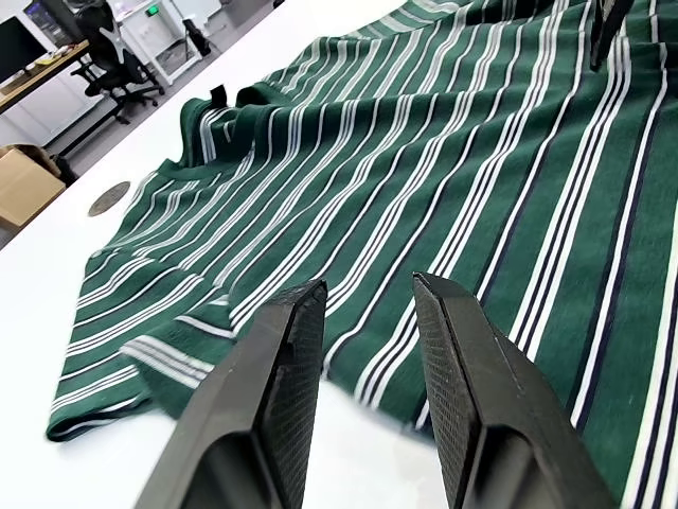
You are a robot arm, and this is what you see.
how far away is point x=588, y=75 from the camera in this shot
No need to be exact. About 9 in.
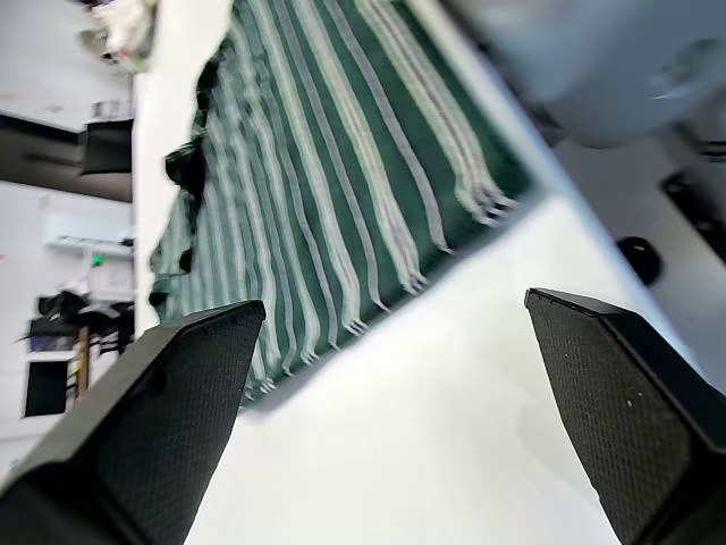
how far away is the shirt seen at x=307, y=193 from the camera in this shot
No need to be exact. About 8 in.
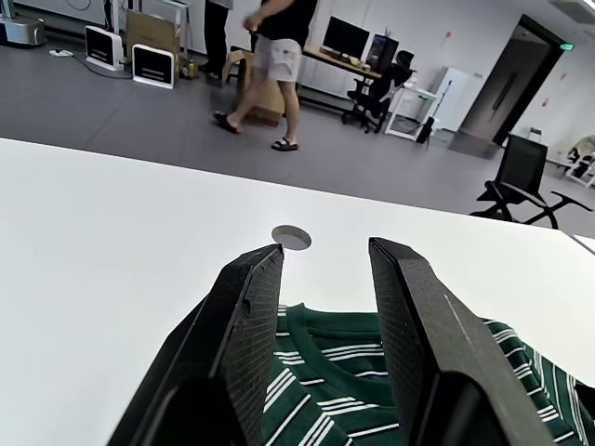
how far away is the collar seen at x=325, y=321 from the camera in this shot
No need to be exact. About 11 in.
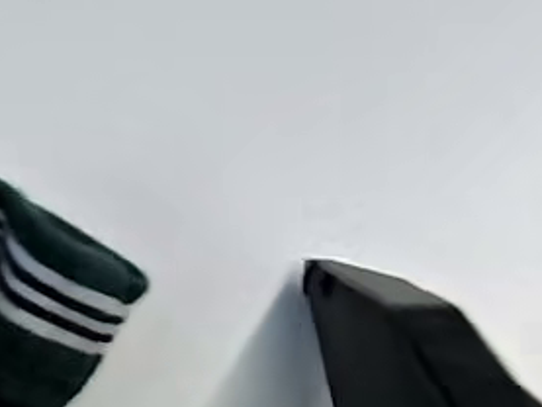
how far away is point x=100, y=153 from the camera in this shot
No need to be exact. About 4 in.
